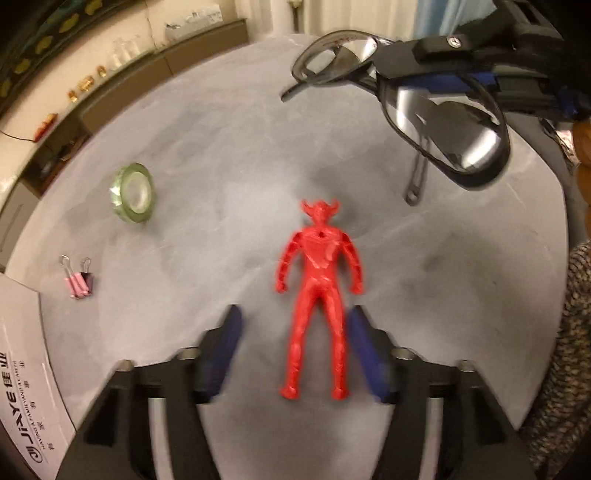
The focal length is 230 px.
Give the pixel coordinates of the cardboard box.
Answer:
[26, 372]

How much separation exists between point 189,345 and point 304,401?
7.0cm

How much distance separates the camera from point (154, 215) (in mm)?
149

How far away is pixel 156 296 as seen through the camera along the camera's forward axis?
12.3 cm

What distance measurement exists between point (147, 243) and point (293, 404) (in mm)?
141

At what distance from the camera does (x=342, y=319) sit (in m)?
0.106

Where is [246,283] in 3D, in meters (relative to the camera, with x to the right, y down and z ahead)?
(-0.027, 0.018, 0.124)

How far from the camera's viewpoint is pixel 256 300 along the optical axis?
0.120 m

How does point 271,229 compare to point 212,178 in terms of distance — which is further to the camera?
point 212,178

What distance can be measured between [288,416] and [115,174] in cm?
26.9

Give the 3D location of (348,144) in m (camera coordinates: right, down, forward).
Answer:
(0.042, -0.084, 0.164)

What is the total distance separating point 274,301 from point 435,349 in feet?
0.313

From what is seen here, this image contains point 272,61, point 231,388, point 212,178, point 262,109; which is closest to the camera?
point 231,388

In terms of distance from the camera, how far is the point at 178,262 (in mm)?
131

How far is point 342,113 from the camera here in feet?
0.597

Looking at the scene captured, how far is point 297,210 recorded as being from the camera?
0.461 feet

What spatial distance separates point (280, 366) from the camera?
0.105 m

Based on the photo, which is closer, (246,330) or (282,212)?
(246,330)
